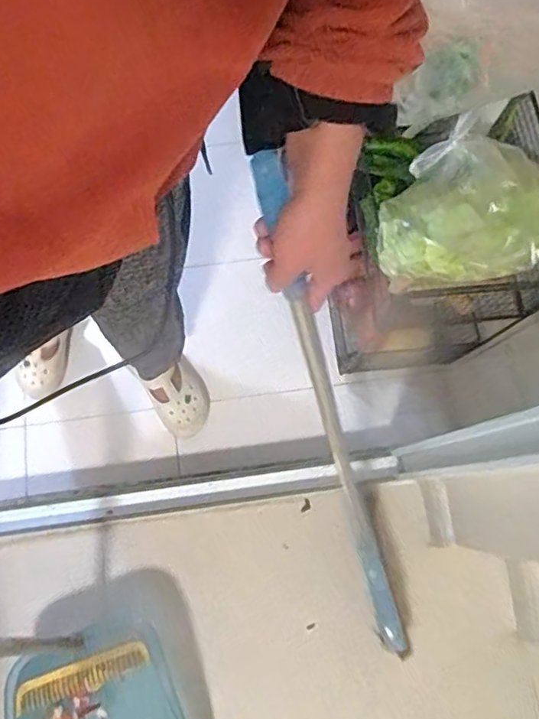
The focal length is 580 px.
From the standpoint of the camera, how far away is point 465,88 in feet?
1.578

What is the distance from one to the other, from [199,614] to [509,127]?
0.941 meters

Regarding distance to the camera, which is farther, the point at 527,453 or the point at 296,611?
the point at 296,611

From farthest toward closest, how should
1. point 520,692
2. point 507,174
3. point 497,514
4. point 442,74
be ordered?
point 520,692
point 497,514
point 507,174
point 442,74

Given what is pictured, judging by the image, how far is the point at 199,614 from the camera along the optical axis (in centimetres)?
105.5

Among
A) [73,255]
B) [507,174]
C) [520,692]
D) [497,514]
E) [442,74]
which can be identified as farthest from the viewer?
[520,692]

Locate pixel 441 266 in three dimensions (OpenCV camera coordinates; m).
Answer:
(0.203, -0.112, 0.697)

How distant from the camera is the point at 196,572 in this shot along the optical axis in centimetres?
106.5

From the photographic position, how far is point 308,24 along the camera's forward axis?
0.295 m

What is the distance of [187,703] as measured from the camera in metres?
0.998

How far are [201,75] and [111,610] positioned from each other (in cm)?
99.5

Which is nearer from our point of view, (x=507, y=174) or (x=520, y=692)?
(x=507, y=174)

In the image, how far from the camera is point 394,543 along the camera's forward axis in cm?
111.1

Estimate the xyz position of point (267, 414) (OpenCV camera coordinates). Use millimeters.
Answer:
(-7, 108, 1159)

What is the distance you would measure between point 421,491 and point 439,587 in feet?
0.556

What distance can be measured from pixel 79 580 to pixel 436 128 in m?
0.985

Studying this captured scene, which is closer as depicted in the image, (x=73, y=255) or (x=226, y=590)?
(x=73, y=255)

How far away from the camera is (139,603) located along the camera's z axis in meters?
1.018

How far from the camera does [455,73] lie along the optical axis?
0.458m

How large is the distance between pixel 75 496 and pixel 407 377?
680 mm

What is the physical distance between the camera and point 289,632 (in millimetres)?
1069

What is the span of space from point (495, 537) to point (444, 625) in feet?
0.975

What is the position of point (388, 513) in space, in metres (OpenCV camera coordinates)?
(0.220, 0.287, 1.124)
